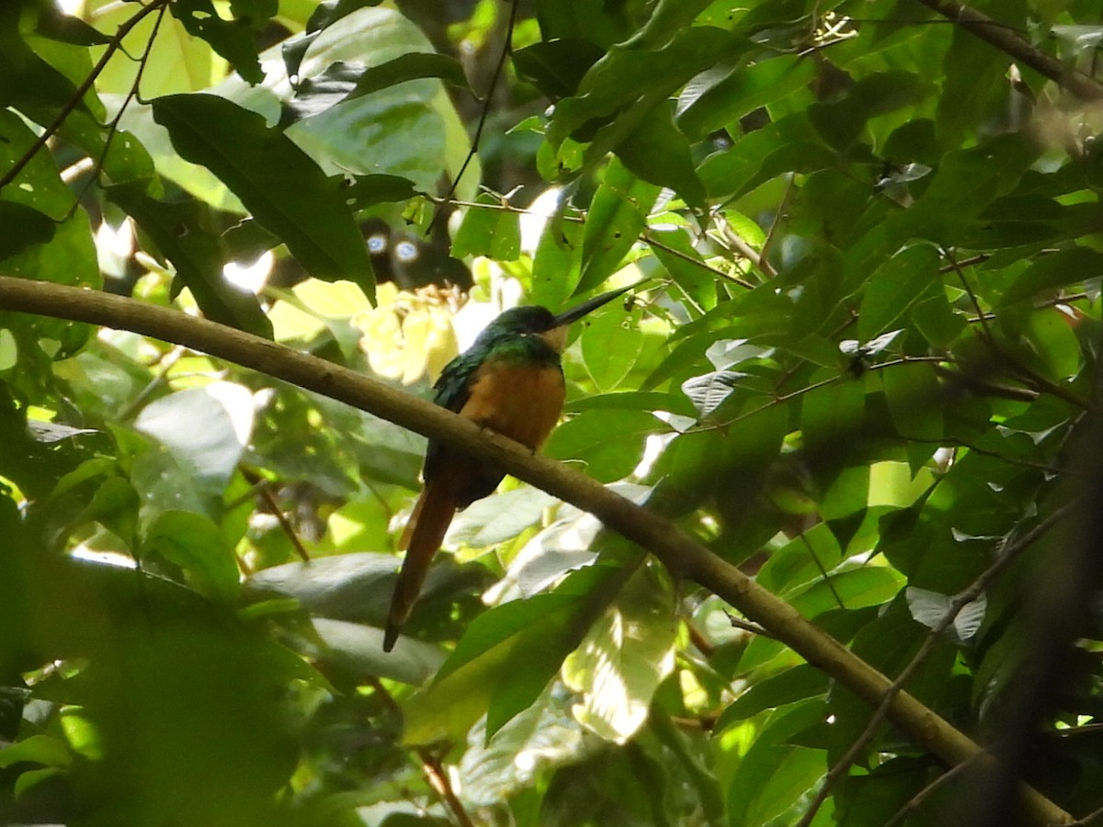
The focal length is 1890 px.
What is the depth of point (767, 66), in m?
0.84
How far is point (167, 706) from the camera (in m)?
0.49
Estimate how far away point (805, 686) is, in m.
0.89
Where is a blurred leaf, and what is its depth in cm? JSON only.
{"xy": [270, 183], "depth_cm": 83.2}
